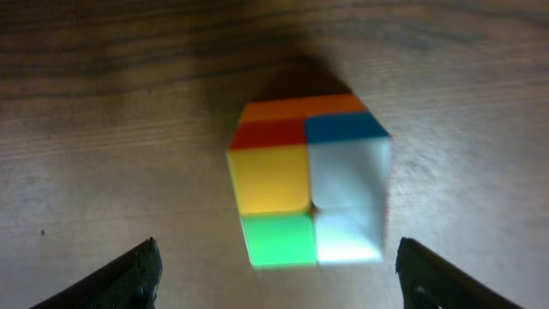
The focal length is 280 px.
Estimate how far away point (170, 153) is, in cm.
14.1
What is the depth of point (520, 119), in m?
0.13
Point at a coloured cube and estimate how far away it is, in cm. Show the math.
Location: (310, 153)
Edge pixels: (233, 186), (388, 175)
Apparent size = sqrt((388 - 233)**2 + (186 - 175)**2) = 155 px
Physical size ~ 4.9 cm
Depth = focal length * physical size / apparent size = 280 * 4.9 / 155 = 8.9 cm
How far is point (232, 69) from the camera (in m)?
0.12
